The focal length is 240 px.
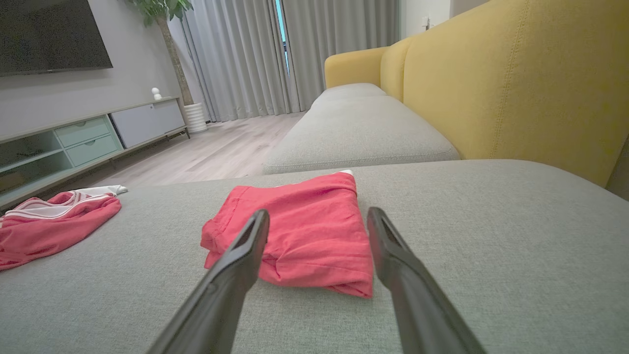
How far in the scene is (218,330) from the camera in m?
0.062

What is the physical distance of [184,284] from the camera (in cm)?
24.9

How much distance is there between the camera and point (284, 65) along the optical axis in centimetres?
343.1

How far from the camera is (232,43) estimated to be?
3.366 m

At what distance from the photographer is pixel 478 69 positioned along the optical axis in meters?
0.557

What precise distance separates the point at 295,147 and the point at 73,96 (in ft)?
8.257

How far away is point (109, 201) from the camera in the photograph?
1.469 ft

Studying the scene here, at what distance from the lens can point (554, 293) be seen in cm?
18.8

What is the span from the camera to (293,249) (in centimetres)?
21.7

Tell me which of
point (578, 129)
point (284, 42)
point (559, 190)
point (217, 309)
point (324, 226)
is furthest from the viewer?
point (284, 42)

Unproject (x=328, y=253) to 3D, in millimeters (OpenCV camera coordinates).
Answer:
(12, 50, 215)

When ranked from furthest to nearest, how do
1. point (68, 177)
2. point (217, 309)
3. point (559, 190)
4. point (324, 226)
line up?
point (68, 177)
point (559, 190)
point (324, 226)
point (217, 309)

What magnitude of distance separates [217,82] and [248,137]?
172.1cm

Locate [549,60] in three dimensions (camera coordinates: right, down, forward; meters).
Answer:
(0.447, -0.260, 0.437)

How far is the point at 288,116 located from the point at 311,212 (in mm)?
3314

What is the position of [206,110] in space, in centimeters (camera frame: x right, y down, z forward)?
(-174.8, -138.6, 386.9)

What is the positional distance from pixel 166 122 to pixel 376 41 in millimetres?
2764

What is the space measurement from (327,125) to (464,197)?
631 millimetres

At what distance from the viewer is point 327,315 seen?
0.201 metres

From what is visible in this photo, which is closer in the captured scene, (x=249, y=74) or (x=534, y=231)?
(x=534, y=231)

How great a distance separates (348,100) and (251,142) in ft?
4.129

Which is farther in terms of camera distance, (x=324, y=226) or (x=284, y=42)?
(x=284, y=42)

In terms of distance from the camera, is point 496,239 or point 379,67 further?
point 379,67
